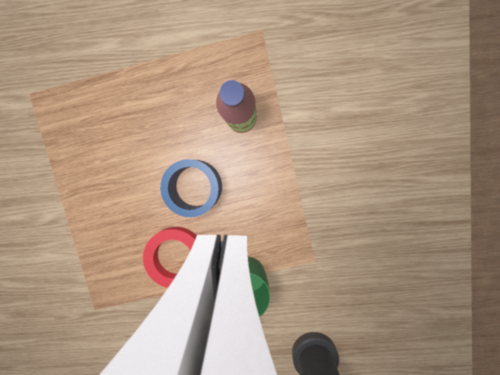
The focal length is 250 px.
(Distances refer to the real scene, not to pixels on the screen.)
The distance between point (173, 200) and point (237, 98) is 9 inches.
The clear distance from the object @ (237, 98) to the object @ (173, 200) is 3 inches.
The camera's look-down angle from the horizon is 84 deg.
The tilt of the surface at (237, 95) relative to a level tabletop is 0 deg.
